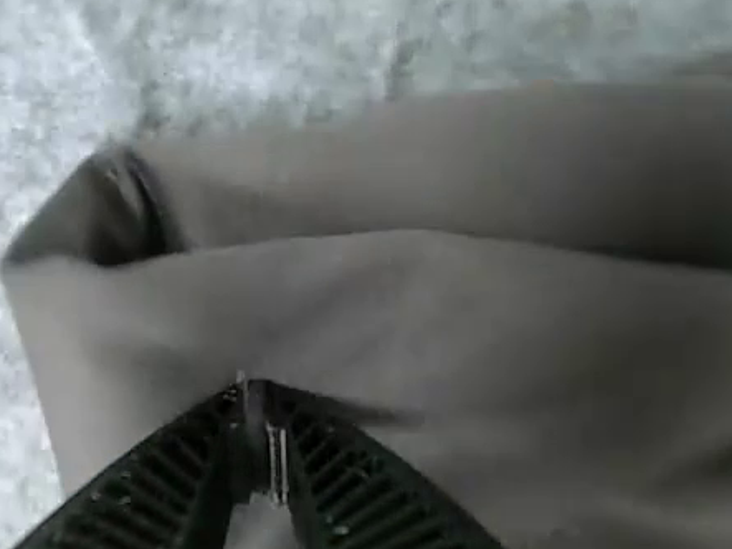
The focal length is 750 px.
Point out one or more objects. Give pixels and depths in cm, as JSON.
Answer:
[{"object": "olive shirt", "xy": [531, 225], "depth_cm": 12.3}]

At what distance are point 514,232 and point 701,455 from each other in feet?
0.194

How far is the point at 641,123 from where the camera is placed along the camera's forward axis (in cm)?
11.7

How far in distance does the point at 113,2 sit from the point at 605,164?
0.256 ft

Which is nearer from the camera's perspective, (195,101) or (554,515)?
(195,101)

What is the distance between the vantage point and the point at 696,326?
134 mm

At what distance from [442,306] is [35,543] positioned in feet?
0.235

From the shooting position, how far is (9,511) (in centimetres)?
15.2

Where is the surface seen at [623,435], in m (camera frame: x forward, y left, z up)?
(0.143, -0.047, -0.030)

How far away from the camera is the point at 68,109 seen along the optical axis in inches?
4.51

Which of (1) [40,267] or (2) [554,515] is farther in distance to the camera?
(2) [554,515]

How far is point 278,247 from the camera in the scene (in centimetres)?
12.0

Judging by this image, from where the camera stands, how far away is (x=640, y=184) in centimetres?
12.1

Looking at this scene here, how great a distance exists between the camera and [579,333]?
0.132m

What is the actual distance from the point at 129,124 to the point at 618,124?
7.5 centimetres

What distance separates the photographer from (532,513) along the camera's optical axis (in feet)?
0.491

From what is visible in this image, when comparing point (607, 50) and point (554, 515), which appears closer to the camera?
point (607, 50)

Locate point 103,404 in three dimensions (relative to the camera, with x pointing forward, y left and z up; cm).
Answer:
(13.0, 4.7, -2.3)
